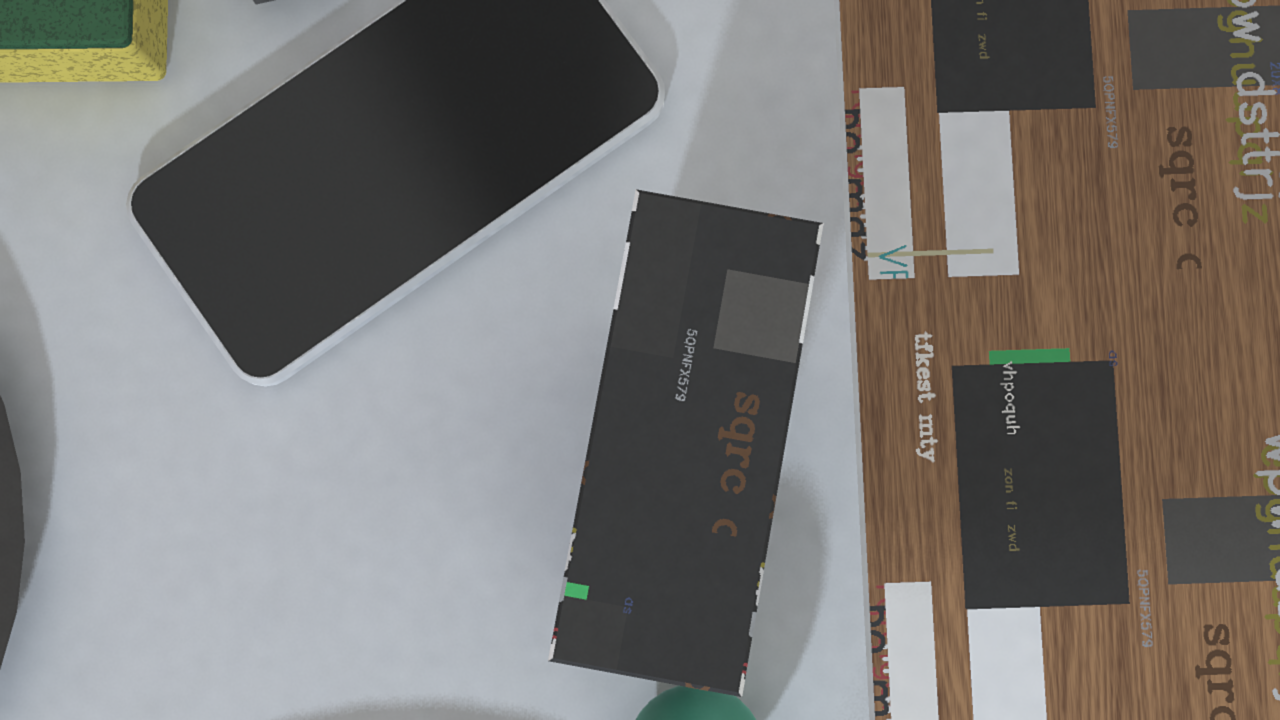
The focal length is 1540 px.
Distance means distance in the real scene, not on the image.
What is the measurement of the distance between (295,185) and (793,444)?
0.556 feet

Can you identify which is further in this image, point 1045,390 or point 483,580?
point 1045,390

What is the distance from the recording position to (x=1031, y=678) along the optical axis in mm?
1147

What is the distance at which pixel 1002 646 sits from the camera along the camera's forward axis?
1149 mm

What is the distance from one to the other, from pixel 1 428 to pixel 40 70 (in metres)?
0.108

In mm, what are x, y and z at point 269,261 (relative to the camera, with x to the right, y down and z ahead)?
(-111, -30, 462)

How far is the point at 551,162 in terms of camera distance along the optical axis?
46.6 centimetres

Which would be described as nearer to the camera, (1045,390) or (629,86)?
(629,86)

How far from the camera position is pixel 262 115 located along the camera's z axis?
467 millimetres

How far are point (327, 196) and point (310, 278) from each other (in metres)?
0.025

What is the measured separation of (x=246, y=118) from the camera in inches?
18.39

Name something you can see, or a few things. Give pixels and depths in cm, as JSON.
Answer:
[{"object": "box", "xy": [687, 444], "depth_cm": 28.7}]

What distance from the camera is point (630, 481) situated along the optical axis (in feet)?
0.939

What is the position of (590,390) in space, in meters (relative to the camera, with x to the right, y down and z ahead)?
(-0.015, 0.009, 0.467)

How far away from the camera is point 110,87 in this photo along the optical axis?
1.563 feet

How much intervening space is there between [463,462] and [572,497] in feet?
0.113

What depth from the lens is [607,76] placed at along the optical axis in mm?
469

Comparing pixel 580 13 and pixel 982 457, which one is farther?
pixel 982 457
